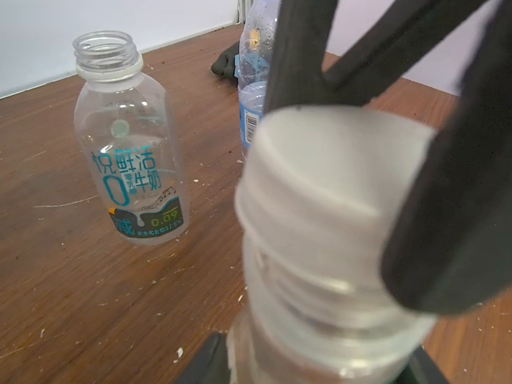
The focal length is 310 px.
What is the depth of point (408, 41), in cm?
7.4
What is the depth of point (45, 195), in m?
0.314
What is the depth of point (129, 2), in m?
0.551
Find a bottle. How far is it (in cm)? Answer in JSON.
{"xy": [124, 126], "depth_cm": 21.7}
